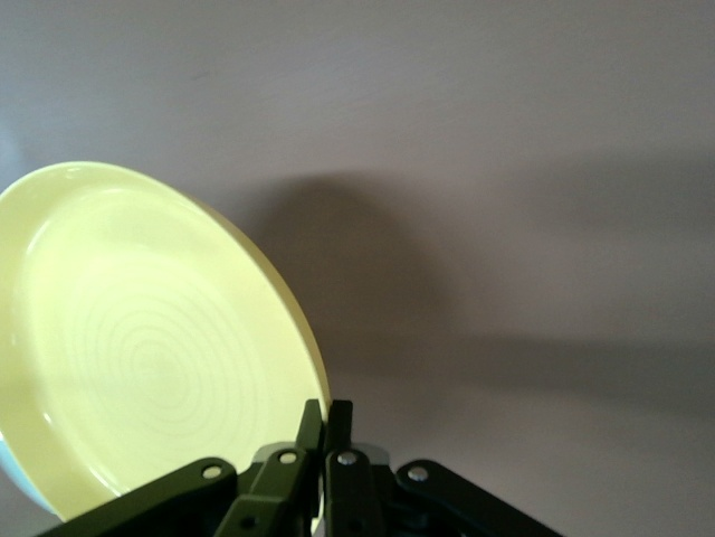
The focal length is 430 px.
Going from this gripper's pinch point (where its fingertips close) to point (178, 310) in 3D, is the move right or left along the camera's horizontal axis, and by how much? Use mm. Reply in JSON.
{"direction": "left", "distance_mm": 67}

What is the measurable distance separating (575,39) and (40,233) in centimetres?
24.4

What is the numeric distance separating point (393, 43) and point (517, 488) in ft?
0.826

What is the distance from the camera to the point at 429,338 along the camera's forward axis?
242 mm

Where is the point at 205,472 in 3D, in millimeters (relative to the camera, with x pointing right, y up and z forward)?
(-39, -51, 109)

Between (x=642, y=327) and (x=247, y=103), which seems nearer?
(x=642, y=327)

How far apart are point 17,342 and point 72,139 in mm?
155

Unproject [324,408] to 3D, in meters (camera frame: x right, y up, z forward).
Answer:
(-0.012, -0.047, 0.145)

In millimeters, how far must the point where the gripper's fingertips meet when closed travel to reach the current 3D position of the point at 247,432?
48

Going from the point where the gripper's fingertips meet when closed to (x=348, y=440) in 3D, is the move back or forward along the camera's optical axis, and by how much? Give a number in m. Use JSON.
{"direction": "back", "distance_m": 0.033}

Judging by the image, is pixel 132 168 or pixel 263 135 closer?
pixel 263 135

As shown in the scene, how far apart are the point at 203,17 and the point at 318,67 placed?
0.245 ft

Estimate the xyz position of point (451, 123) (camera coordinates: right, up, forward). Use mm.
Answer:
(43, 69, 203)

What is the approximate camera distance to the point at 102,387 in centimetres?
21.6

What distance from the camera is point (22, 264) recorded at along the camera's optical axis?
20.0 centimetres

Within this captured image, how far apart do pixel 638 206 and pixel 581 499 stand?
0.539 ft

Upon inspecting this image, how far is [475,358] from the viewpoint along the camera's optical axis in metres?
0.236

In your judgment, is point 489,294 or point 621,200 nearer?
point 621,200

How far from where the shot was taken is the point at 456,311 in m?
0.231

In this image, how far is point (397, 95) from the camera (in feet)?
0.684

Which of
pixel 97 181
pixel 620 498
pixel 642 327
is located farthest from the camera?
pixel 620 498

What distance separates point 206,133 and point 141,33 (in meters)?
0.069

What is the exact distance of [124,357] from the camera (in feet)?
0.673

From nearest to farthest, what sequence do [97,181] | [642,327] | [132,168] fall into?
[97,181], [642,327], [132,168]

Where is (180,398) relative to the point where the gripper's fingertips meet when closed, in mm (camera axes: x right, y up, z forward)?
(-73, 0, 37)

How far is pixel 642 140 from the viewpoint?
0.573ft

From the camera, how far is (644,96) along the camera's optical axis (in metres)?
0.171
